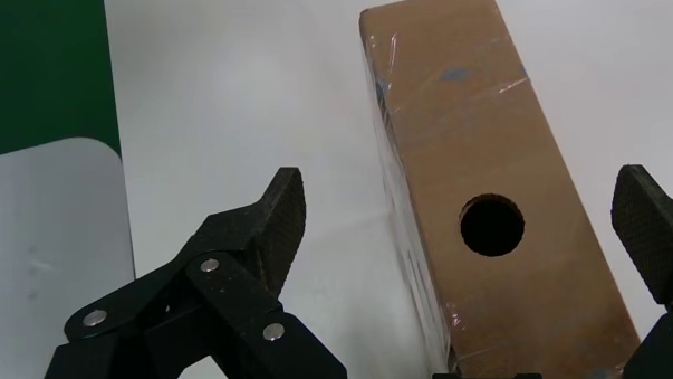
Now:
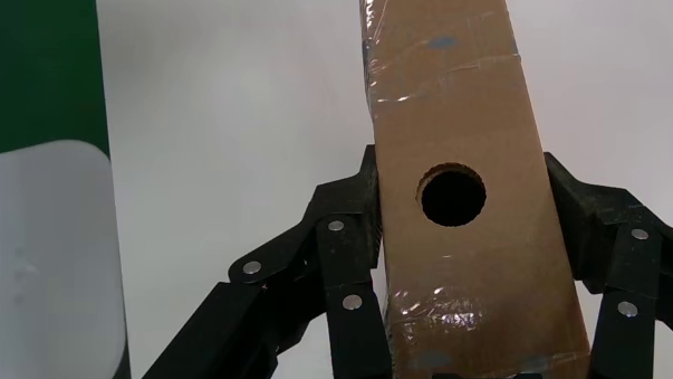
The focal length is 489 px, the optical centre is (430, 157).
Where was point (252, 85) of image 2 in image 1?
[262, 80]
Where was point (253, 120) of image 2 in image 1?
[264, 114]
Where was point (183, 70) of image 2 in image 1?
[192, 66]
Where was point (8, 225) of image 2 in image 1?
[18, 224]
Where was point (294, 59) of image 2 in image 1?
[303, 53]
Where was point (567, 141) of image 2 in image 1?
[582, 131]
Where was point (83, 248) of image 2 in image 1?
[94, 246]
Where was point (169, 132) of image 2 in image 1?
[179, 128]
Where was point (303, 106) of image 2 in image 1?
[313, 100]
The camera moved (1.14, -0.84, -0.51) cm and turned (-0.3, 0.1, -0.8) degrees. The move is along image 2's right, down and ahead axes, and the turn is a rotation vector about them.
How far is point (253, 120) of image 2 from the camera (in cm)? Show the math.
In image 1: (264, 114)
Lens distortion: small
With the camera's turn undone = (264, 114) rotated by (0.3, -0.1, 0.8) degrees = (264, 109)
Disparity in x = 264 − 253 = 11 px
Pixels from centre = 264 − 430 = -166 px
Depth = (focal length × move right − pixels from centre × move ahead) ÷ disparity = (489 × 1.14 − (-166) × (-0.51)) ÷ 11 = (557.46 − 84.66) ÷ 11 = 472.8 ÷ 11 = 43.0 cm
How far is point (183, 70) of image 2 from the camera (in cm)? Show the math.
In image 1: (192, 66)
Lens distortion: small
With the camera's turn undone = (192, 66) rotated by (0.3, -0.1, 0.8) degrees = (192, 60)
Disparity in y = 60 − 70 = -10 px
Pixels from centre = 60 − 157 = -97 px
Depth = (focal length × move down − pixels from centre × move ahead) ÷ disparity = (489 × (-0.84) − (-97) × (-0.51)) ÷ (-10) = (-410.76 − 49.47) ÷ (-10) = -460.23 ÷ (-10) = 46.0 cm
